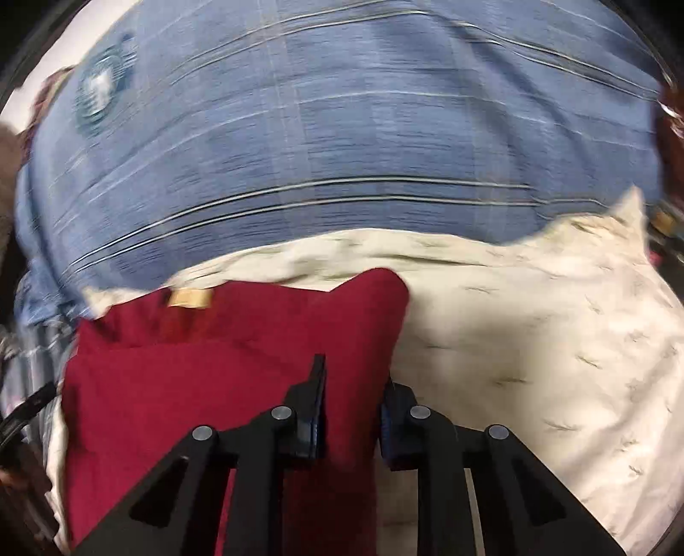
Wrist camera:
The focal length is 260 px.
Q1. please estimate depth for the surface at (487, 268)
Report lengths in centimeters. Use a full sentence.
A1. The surface at (487, 268) sits 18.0 cm from the camera.

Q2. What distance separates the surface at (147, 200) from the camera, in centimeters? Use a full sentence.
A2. The surface at (147, 200) appears at a camera distance of 24.2 cm.

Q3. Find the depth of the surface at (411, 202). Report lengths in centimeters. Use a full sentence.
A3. The surface at (411, 202) has a depth from the camera of 22.2 cm.

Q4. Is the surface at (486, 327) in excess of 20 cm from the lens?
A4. No

